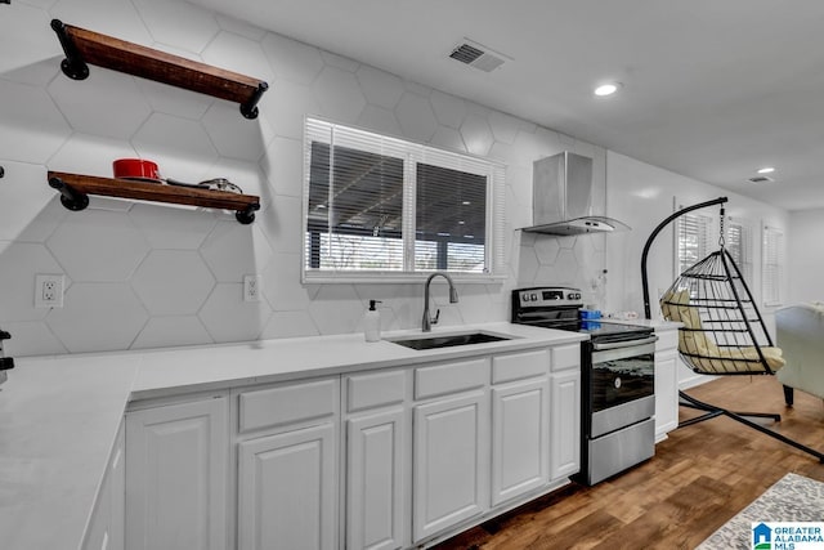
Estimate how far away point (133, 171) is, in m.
1.54
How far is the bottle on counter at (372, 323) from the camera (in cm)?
211.9
